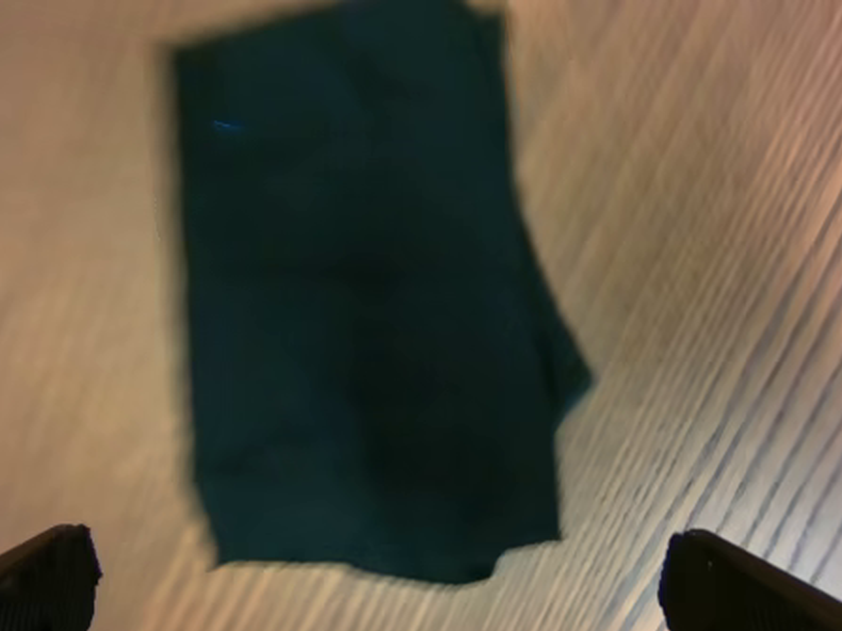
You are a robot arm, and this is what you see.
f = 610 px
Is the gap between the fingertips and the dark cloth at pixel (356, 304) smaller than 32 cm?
Yes
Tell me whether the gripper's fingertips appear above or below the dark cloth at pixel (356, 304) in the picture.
Below
